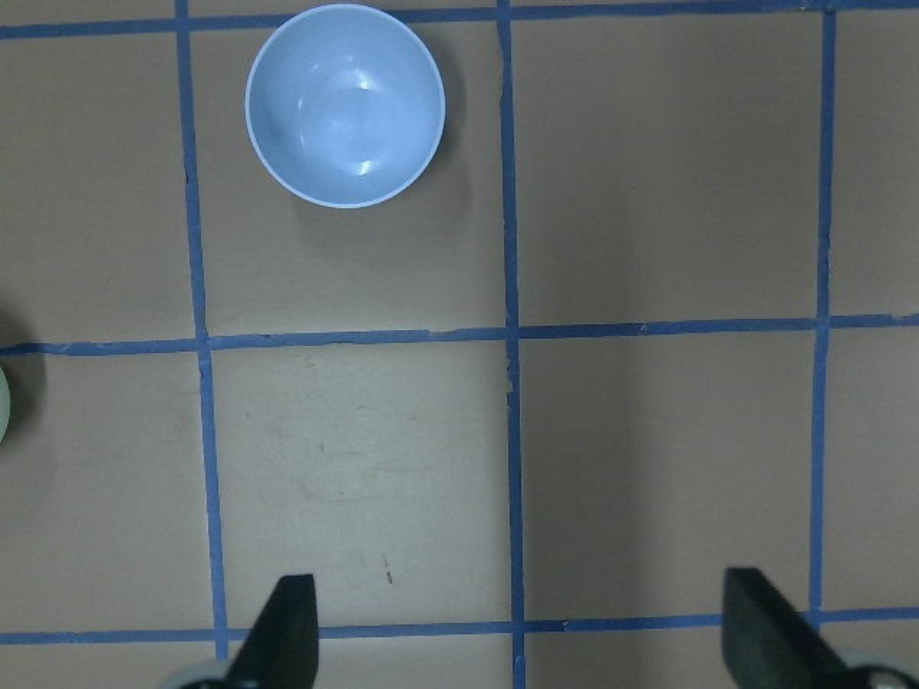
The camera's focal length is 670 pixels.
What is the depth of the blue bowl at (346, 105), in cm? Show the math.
Real span ≈ 13.7 cm
Edges: (244, 106), (445, 106)
Span in pixels = 445 - 244 = 201 px
Distance from the camera = focal length · real span / span in pixels = 670 · 13.7 / 201 = 45.7 cm
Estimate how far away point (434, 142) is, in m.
0.457
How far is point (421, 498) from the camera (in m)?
0.535
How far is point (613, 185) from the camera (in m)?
0.511
